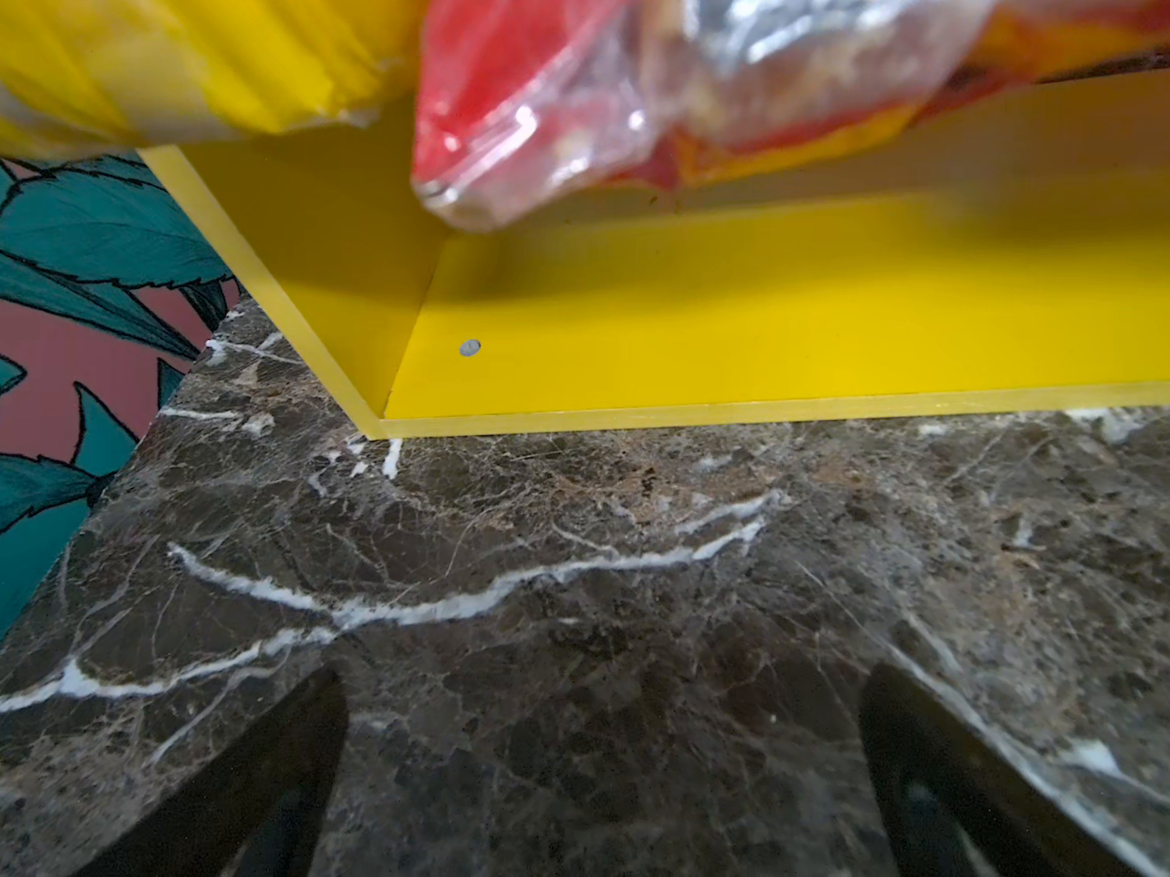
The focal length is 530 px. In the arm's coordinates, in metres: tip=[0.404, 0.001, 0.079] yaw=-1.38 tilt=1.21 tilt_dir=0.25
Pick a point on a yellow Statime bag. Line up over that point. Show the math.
Yellow Statime bag: at (40, 50)
Spot straight below the gripper: (633, 767)
Gap right in the image ~ -0.044 m
Gap up in the image ~ 0.037 m
Image right, in the arm's axes = (cos(yaw), sin(yaw)) = (cos(-1.38), sin(-1.38)) = (0.190, -0.982)
Image up, in the arm's axes = (-sin(yaw), cos(yaw)) = (0.982, 0.190)
Move = gap right * image right + gap up * image up = -0.044 * (0.190, -0.982) + 0.037 * (0.982, 0.190) = (0.028, 0.050) m
Goal = tip + move = (0.404, 0.001) + (0.028, 0.050) = (0.432, 0.051) m
Distance to move = sqrt(0.028**2 + 0.050**2) = 0.057 m
Lined up already (within 0.02 m)? 0.057 >= 0.02, so no
